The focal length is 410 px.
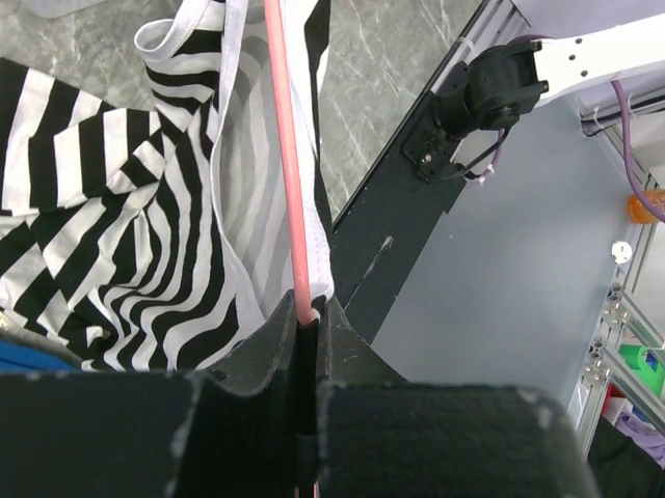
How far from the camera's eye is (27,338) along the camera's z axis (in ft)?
1.125

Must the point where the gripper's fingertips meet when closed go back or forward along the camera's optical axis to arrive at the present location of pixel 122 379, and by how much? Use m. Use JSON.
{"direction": "back", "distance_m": 0.115}

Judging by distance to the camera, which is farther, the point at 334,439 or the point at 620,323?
the point at 620,323

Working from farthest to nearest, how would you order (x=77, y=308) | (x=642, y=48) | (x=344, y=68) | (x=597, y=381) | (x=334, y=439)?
(x=597, y=381) → (x=344, y=68) → (x=642, y=48) → (x=77, y=308) → (x=334, y=439)

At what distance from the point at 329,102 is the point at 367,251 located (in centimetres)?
19.2

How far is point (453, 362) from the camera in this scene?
1.818 feet

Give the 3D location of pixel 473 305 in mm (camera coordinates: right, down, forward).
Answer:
(204, 77, 582)

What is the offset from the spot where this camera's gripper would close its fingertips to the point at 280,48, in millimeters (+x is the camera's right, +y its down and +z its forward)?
(-9, -77, -32)

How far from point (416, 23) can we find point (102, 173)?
0.477 m

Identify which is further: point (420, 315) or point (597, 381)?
point (597, 381)

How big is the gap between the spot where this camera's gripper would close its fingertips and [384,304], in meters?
0.370

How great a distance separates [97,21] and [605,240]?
851mm

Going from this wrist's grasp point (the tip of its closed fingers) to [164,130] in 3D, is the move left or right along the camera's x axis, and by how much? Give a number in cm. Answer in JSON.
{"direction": "left", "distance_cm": 14.8}

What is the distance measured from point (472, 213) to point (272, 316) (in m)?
0.539

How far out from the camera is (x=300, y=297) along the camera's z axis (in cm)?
12.2

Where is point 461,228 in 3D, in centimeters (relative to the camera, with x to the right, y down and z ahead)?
(18.8, -3.3, 58.4)

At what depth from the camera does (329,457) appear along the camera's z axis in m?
0.030

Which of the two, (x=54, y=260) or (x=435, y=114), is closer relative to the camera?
(x=54, y=260)

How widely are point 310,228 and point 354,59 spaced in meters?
0.465

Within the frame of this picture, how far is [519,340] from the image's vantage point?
0.620m

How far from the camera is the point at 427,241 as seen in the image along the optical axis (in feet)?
1.810

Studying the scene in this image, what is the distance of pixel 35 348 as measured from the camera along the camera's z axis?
34.4 cm

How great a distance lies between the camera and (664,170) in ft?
2.856

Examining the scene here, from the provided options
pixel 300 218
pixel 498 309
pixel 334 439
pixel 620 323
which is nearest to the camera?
pixel 334 439

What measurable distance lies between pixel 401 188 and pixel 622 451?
0.755 m

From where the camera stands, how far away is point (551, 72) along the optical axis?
43.7cm

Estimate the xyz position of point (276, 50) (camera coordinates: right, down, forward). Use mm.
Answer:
(-16, -59, 118)
